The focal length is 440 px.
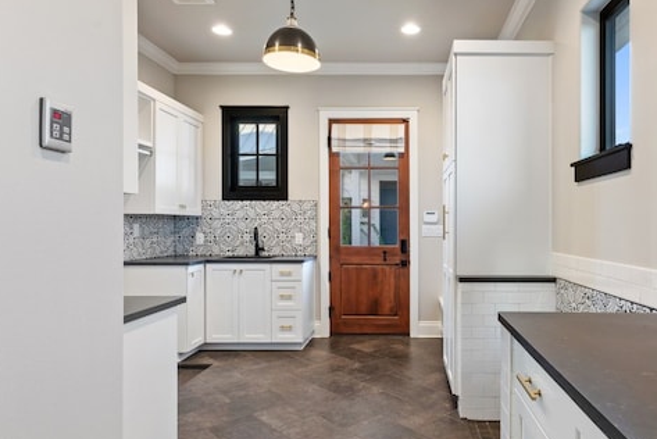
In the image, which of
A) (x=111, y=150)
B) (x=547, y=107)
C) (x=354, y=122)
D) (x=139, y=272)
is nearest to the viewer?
(x=111, y=150)

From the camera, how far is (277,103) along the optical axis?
15.4 feet

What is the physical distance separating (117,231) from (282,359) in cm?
276

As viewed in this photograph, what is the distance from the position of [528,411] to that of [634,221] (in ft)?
3.18

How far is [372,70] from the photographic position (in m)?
4.55

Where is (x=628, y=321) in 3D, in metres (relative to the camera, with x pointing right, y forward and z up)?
(0.93, 1.27, -0.32)

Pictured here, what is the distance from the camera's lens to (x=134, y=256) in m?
4.01

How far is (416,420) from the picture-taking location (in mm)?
2579

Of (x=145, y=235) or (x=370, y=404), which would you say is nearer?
(x=370, y=404)

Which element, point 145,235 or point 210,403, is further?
point 145,235

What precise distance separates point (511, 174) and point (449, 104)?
2.27ft

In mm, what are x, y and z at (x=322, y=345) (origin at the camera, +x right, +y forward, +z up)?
(-41, 4263, -1224)

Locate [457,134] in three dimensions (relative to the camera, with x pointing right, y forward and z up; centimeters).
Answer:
(80, 262, 53)

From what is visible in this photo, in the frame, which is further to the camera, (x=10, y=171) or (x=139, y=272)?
(x=139, y=272)

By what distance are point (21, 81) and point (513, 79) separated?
2.44m

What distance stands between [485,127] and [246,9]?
210 centimetres

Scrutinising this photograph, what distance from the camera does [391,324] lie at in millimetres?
4538

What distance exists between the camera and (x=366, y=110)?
4.55m

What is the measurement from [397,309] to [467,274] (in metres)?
1.99

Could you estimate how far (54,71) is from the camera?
1158 mm

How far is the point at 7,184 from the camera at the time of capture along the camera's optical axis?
102 cm

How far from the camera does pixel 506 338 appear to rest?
134cm

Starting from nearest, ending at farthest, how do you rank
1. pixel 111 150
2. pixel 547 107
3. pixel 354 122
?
pixel 111 150
pixel 547 107
pixel 354 122
